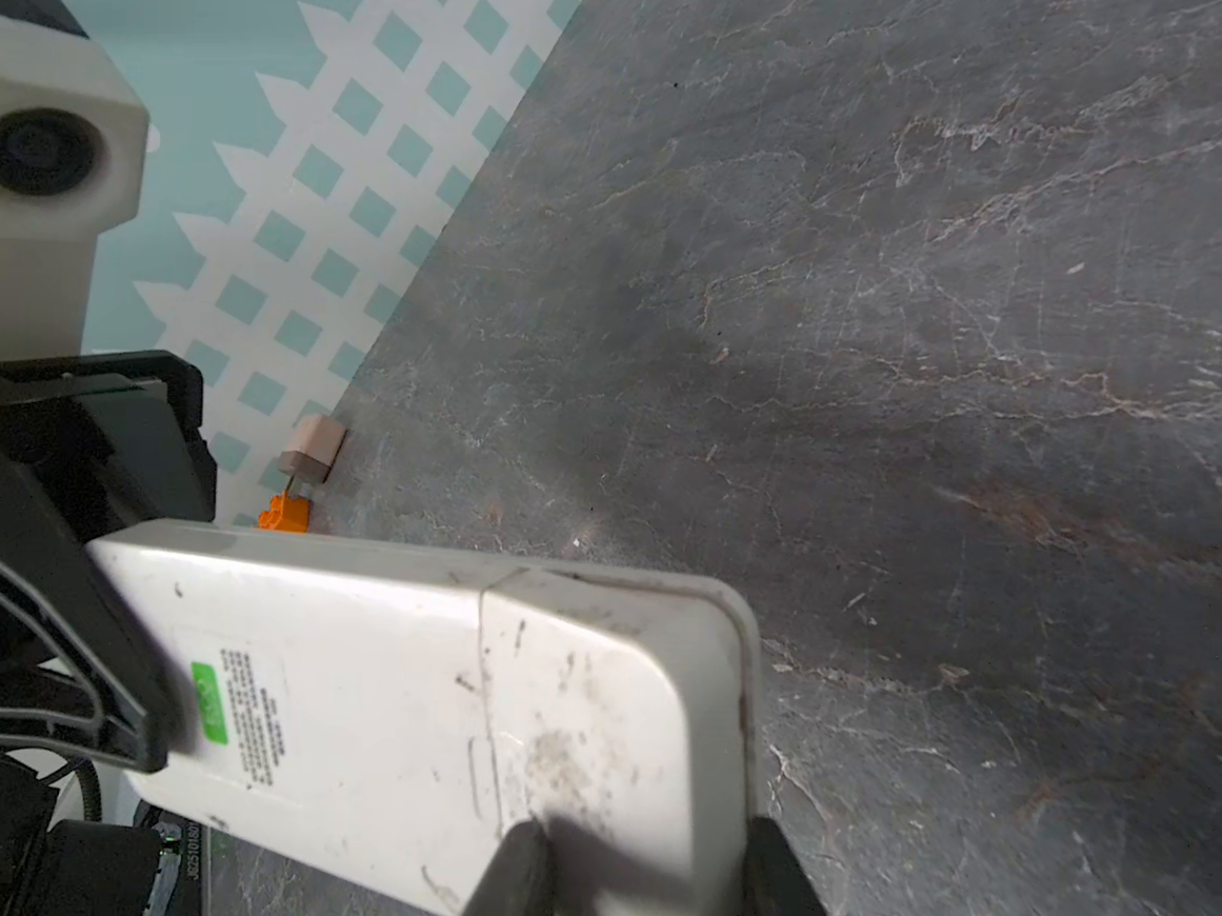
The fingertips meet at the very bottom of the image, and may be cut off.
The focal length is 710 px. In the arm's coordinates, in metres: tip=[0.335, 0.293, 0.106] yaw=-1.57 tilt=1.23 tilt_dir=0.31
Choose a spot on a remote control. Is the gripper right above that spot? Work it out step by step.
Remote control: pixel (366, 696)
Spot straight below the gripper: (640, 871)
Offset right in the picture ≈ -0.033 m
Offset up in the picture ≈ 0.024 m
Picture right, in the arm's axes = (cos(yaw), sin(yaw)) = (cos(-1.57), sin(-1.57)) = (0.001, -1.000)
Picture up, in the arm's axes = (-sin(yaw), cos(yaw)) = (1.000, 0.001)
Move = offset right * picture right + offset up * picture up = -0.033 * (0.001, -1.000) + 0.024 * (1.000, 0.001) = (0.024, 0.033) m
Goal = tip + move = (0.335, 0.293) + (0.024, 0.033) = (0.359, 0.326) m
Distance to move = sqrt(0.024^2 + 0.033^2) = 0.041 m
Lined up (within 0.02 m)? 0.041 >= 0.02, so no
